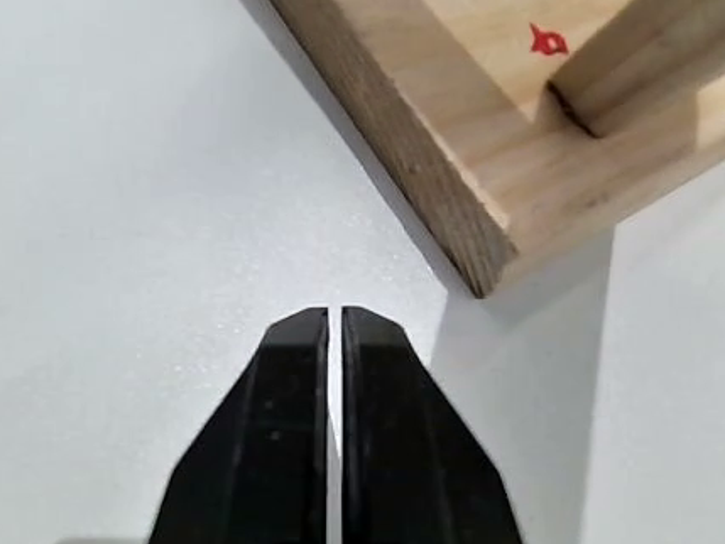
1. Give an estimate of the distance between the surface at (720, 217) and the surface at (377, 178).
Roughly 104 mm.
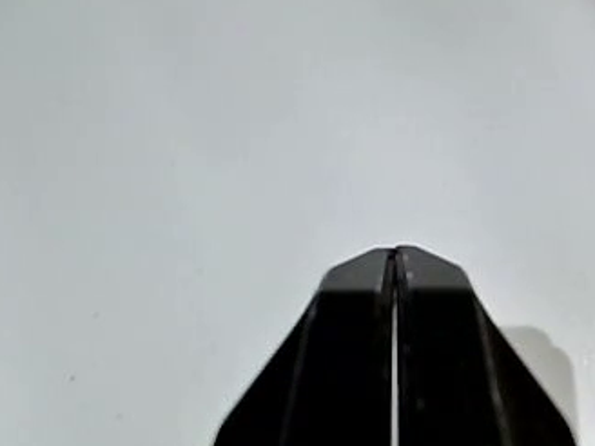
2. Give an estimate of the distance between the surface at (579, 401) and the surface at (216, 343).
Roughly 79 mm.
